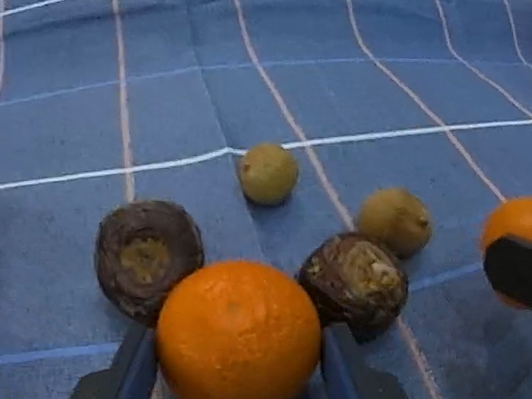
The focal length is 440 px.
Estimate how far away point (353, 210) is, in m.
0.19
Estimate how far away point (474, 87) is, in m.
0.27
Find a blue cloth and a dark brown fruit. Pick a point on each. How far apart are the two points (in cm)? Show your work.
Blue cloth: at (401, 70), depth ≈ 28.1 cm
Dark brown fruit: at (148, 244), depth ≈ 13.7 cm
Gap across the image ≈ 18.6 cm
Depth gap = 28.1 − 13.7 = 14.4 cm
Total distance = √(gap across the image² + depth gap²) = √(18.6² + 14.4²) = 23.5 cm
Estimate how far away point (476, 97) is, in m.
0.26
